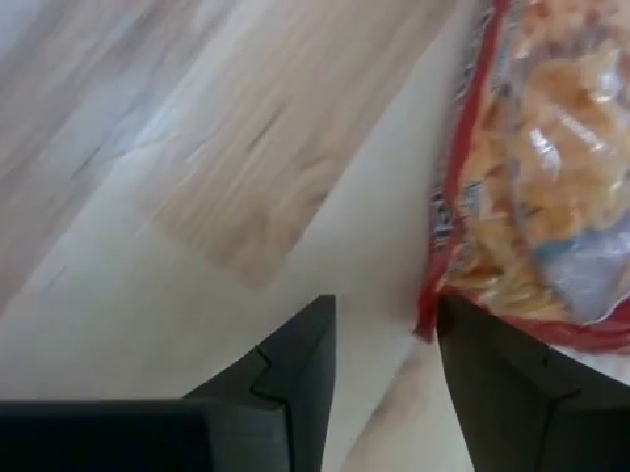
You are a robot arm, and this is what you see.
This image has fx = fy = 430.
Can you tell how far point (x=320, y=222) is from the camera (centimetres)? It's 11.0 cm away.
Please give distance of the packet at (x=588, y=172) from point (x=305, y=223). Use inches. Roughly 2.7 in in a straight line.
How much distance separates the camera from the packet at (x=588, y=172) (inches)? Roughly 3.6 in.
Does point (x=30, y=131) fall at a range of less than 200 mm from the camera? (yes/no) yes
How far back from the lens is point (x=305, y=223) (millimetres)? 109 mm from the camera.
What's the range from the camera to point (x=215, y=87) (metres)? Its depth is about 0.102 m.
